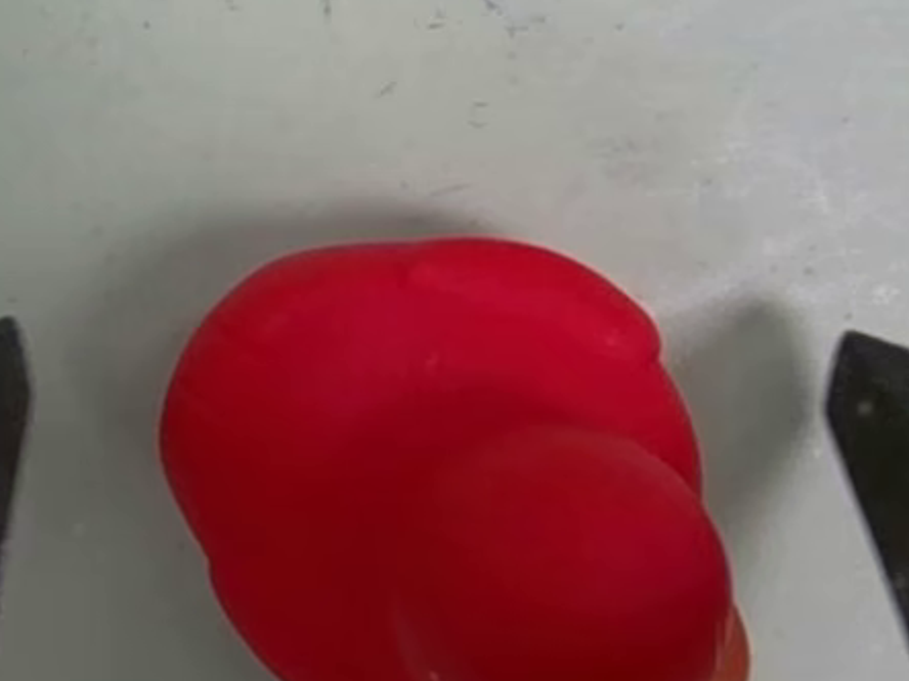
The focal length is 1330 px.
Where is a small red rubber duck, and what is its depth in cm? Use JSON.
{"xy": [426, 436], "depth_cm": 11.0}
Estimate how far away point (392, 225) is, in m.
0.130
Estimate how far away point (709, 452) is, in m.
0.135
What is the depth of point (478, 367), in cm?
11.3
